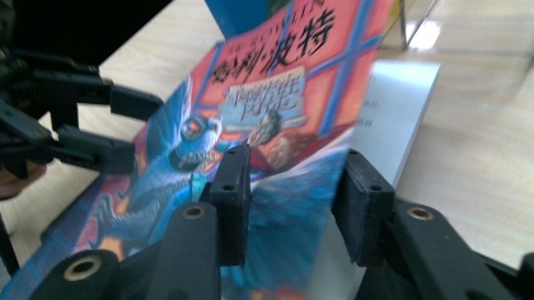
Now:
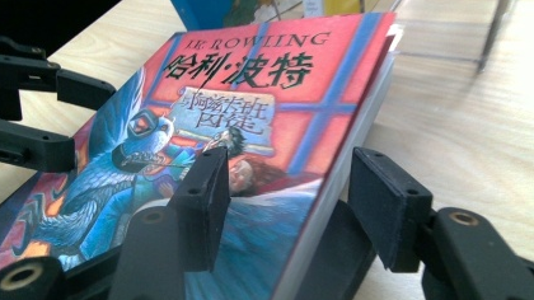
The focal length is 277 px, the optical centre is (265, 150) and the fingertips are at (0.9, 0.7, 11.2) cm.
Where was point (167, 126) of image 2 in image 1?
[215, 125]
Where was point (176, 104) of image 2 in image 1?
[222, 104]
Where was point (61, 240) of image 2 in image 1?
[131, 236]
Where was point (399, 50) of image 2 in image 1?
[440, 47]
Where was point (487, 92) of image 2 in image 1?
out of view
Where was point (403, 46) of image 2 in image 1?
[444, 43]
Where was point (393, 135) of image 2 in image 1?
[440, 132]
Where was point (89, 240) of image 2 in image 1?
[156, 235]
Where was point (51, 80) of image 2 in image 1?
[105, 95]
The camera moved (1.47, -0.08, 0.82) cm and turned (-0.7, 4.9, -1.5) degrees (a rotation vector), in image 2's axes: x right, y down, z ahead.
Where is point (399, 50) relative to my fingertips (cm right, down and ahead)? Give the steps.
In image 1: (440, 47)
Lens distortion: small
With the camera's turn undone = (440, 47) rotated by (0.7, -4.9, 1.5) degrees = (412, 52)
Parallax in x = 412 - 399 = 13 px
Pixels from centre = 412 - 265 = 147 px
Depth = (focal length * move right - pixels from centre * move ahead) / parallax = (277 * 1.47 - 147 * 0.82) / 13 = (407.19 - 120.54) / 13 = 286.65 / 13 = 22.0 cm
Right of the camera: about 10.8 cm
Down from the camera: about -8.1 cm
From the fingertips = (right, down, depth) - fingertips = (10.8, -8.1, 22.0) - (0.9, 0.7, 11.2) = (9.9, -8.8, 10.8) cm
Between the fingers? no
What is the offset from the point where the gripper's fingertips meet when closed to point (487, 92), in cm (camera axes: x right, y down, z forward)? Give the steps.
In image 1: out of view, so can't triangulate
Estimated depth: about 17.0 cm
Right of the camera: about 13.8 cm
Down from the camera: about -3.6 cm
From the fingertips = (right, down, depth) - fingertips = (13.8, -3.6, 17.0) - (0.9, 0.7, 11.2) = (12.9, -4.3, 5.8) cm
Between the fingers? no
